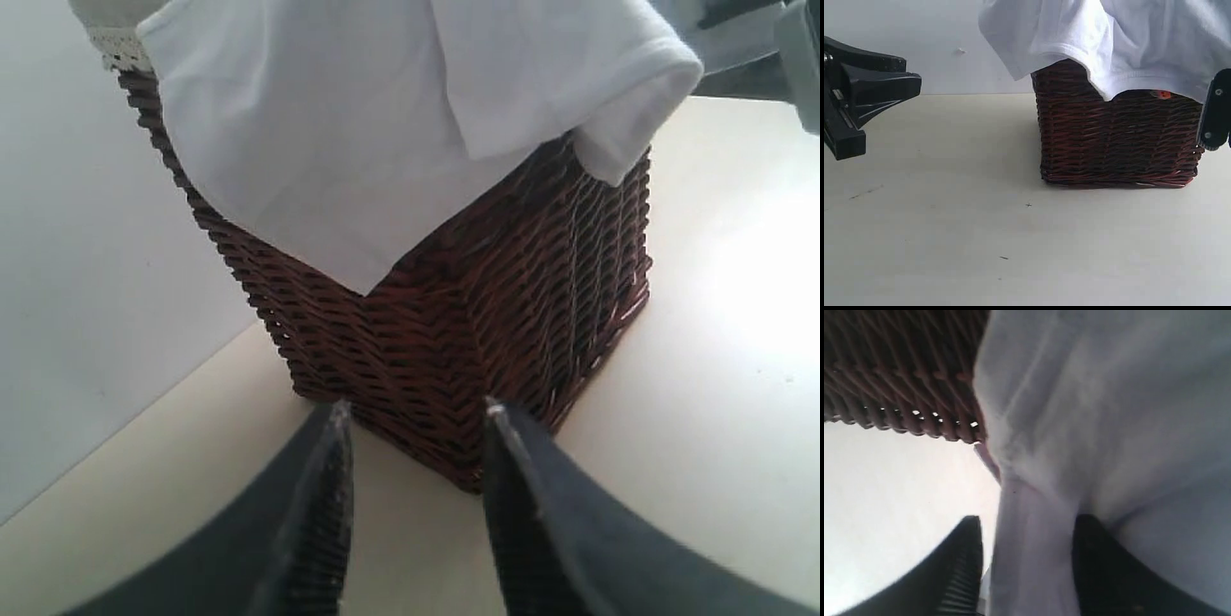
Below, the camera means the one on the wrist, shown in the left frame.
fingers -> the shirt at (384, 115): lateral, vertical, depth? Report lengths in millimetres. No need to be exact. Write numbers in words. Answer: Eleven millimetres left, forty-six millimetres up, one hundred forty-three millimetres forward.
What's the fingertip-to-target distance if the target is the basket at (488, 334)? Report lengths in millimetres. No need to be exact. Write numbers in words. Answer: Two hundred forty-six millimetres.
